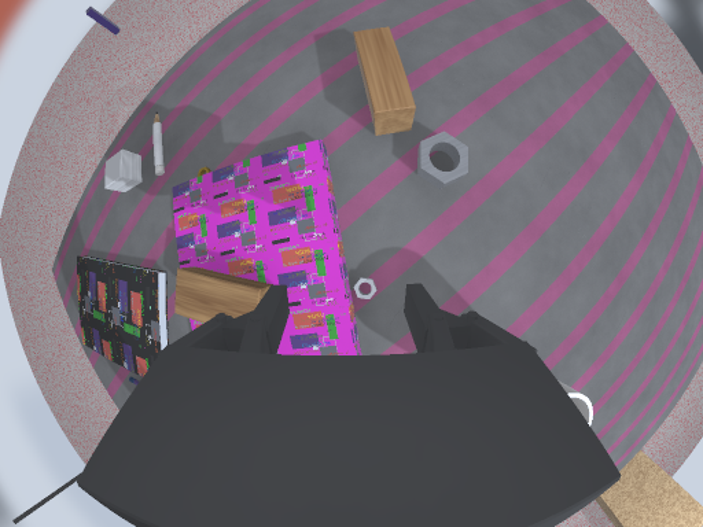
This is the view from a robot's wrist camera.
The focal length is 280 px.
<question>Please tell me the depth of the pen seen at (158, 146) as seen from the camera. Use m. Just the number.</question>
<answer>0.238</answer>
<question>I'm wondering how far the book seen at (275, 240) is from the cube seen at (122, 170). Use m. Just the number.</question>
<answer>0.208</answer>
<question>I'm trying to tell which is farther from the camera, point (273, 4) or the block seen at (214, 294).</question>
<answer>point (273, 4)</answer>
